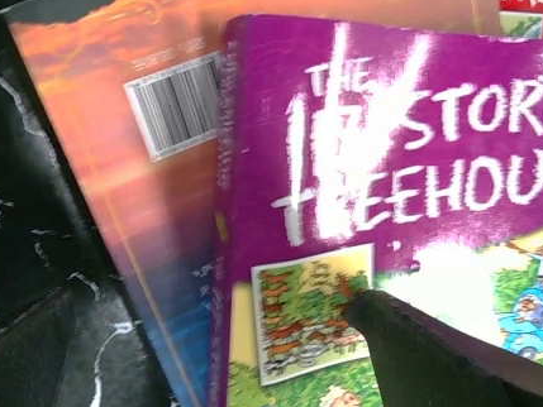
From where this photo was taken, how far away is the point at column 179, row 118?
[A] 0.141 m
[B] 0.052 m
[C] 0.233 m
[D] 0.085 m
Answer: [A] 0.141 m
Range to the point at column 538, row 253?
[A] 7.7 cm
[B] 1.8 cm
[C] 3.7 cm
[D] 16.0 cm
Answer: [D] 16.0 cm
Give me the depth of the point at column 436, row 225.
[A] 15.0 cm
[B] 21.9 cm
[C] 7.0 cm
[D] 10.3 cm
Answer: [A] 15.0 cm
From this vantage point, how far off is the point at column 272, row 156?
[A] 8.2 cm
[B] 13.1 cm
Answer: [B] 13.1 cm
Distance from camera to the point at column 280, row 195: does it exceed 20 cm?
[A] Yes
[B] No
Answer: [B] No
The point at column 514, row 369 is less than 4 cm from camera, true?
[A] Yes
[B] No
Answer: [B] No
